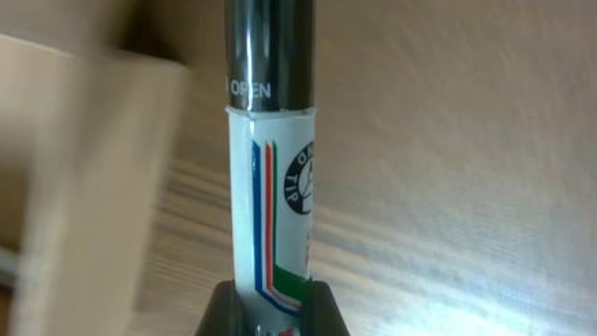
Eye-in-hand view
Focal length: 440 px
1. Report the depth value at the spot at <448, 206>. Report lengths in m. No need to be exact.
Looks like 0.22 m.
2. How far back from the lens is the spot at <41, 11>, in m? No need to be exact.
The depth is 0.11 m.
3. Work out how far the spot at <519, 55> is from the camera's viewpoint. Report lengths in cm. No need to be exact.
20 cm, roughly.
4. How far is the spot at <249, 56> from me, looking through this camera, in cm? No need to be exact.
I'd say 7 cm.
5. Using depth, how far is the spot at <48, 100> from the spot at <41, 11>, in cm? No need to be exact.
They're about 11 cm apart.
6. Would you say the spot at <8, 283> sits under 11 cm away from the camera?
No
